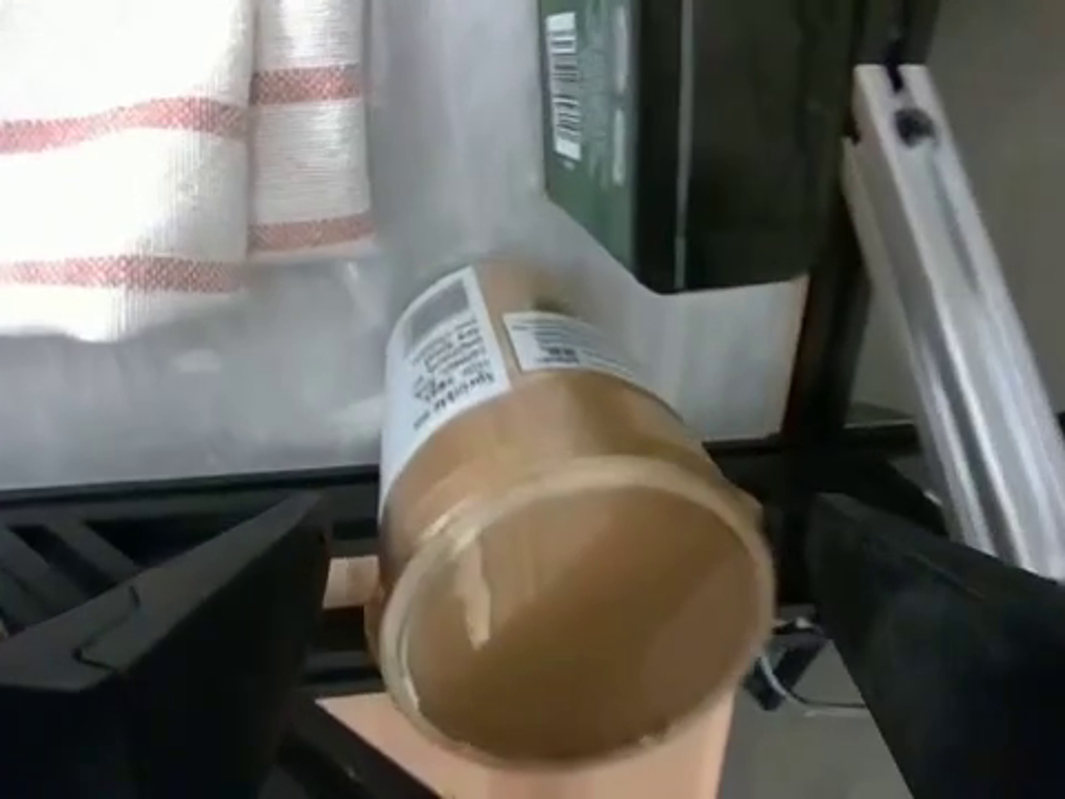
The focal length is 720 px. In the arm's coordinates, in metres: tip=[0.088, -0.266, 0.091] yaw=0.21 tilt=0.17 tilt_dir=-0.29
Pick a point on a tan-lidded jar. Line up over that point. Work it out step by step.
Tan-lidded jar: at (577, 564)
Where the gripper would land: (577, 531)
Error right in the picture ≈ -0.001 m
Error up in the picture ≈ -0.003 m
Picture right, in the arm's axes = (cos(yaw), sin(yaw)) = (cos(0.21), sin(0.21)) = (0.978, 0.208)
Picture up, in the arm's axes = (-sin(yaw), cos(yaw)) = (-0.208, 0.978)
Move = error right × picture right + error up × picture up = -0.001 × (0.978, 0.208) + (-0.003) × (-0.208, 0.978) = (0.000, -0.003) m
New position = tip + move = (0.088, -0.266) + (0.000, -0.003) = (0.088, -0.269) m
Distance to move = √(0.000² + (-0.003)²) = 0.003 m
Lined up before moving (within 0.02 m)? 0.003 < 0.02, so yes
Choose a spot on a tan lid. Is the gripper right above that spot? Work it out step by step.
Tan lid: at (577, 620)
Where the gripper would land: (577, 531)
Error right in the picture ≈ -0.001 m
Error up in the picture ≈ -0.014 m
Picture right, in the arm's axes = (cos(yaw), sin(yaw)) = (cos(0.21), sin(0.21)) = (0.978, 0.208)
Picture up, in the arm's axes = (-sin(yaw), cos(yaw)) = (-0.208, 0.978)
Move = error right × picture right + error up × picture up = -0.001 × (0.978, 0.208) + (-0.014) × (-0.208, 0.978) = (0.002, -0.014) m
New position = tip + move = (0.088, -0.266) + (0.002, -0.014) = (0.090, -0.280) m
Distance to move = √(0.002² + (-0.014)²) = 0.014 m
Lined up (within 0.02 m)? 0.014 < 0.02, so yes
